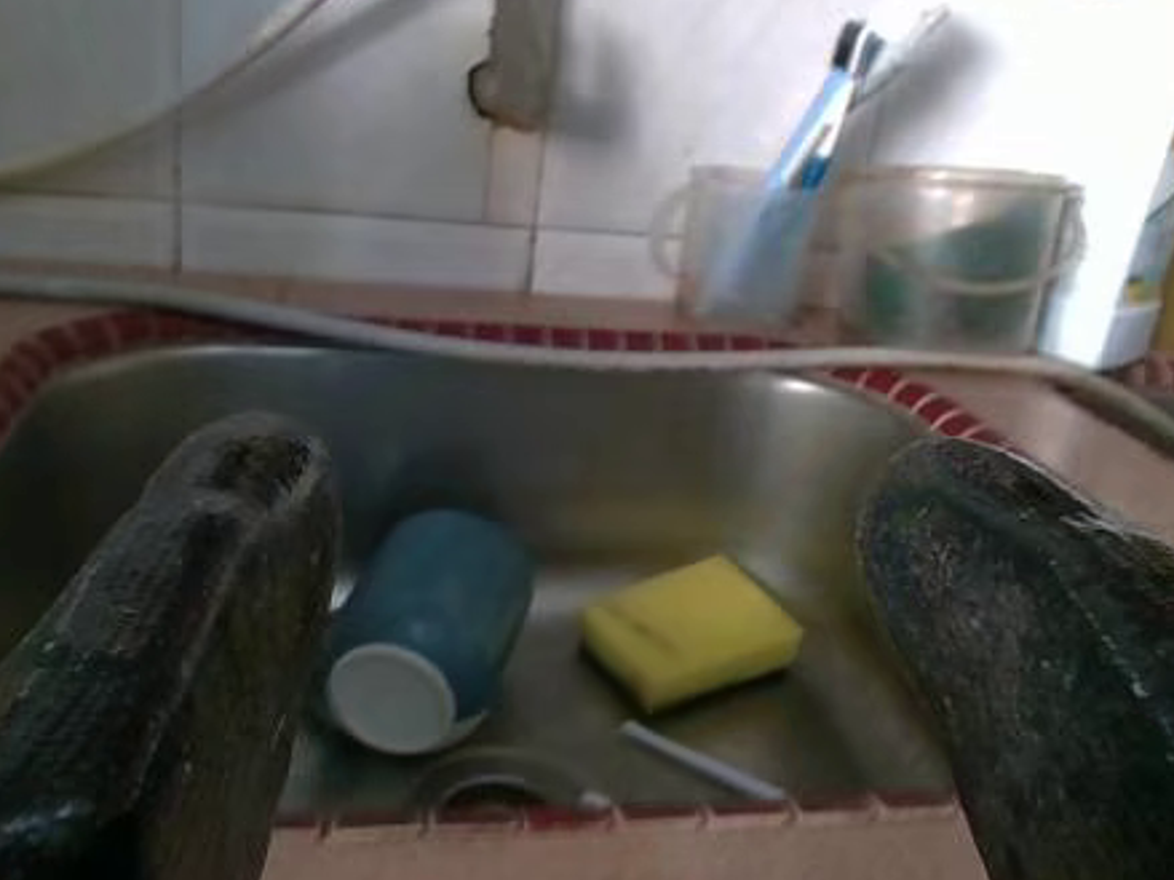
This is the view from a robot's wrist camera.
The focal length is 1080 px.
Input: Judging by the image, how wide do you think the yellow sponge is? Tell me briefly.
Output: Something like 98 millimetres.
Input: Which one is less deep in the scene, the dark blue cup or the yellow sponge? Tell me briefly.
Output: That would be the dark blue cup.
